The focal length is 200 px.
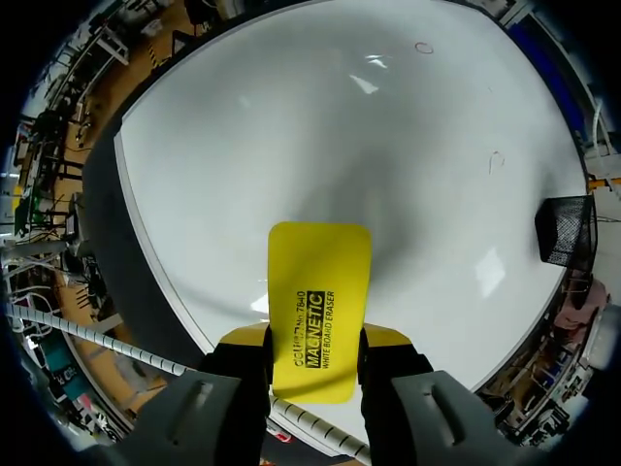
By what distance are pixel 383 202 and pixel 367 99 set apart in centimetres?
9.3

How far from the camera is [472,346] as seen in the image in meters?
0.155

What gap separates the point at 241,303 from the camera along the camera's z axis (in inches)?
6.10

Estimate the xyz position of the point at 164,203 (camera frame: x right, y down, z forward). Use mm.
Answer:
(-141, -32, 151)

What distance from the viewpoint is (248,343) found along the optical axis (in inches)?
2.91

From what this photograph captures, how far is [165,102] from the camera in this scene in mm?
146

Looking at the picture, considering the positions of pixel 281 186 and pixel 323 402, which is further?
pixel 281 186

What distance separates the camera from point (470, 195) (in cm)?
14.7

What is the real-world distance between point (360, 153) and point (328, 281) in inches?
4.19

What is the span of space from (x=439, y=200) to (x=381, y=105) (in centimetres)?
9.6

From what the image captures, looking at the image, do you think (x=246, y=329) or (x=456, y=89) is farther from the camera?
(x=456, y=89)

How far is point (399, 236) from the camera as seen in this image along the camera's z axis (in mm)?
150

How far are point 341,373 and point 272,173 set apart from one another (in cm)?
14.1

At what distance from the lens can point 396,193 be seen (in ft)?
0.488

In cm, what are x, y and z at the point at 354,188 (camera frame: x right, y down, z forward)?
(2.9, -3.7, 14.9)

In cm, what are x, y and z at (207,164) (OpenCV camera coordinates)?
(-9.3, -6.2, 14.9)

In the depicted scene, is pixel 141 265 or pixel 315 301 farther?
pixel 141 265

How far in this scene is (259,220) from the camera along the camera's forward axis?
0.151m

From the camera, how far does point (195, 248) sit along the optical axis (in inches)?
6.02

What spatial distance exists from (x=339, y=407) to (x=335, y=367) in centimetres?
13.6

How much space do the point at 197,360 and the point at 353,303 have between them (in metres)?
0.187
